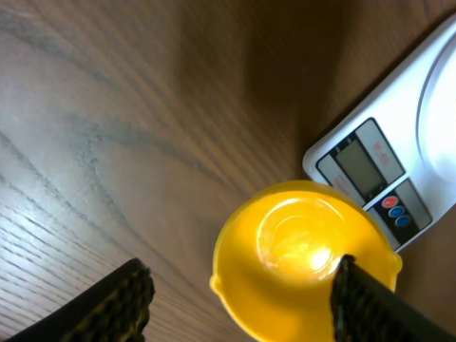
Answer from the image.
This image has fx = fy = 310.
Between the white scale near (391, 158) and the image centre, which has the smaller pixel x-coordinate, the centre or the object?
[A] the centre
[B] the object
[A]
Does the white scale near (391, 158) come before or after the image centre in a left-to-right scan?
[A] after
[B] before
[A]
